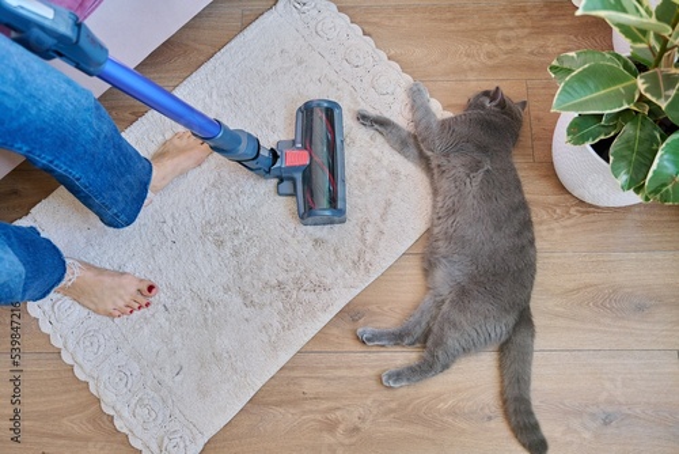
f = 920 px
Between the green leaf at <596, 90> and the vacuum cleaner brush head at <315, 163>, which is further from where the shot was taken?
vacuum cleaner brush head

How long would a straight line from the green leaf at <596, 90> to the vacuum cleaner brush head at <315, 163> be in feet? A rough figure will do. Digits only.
2

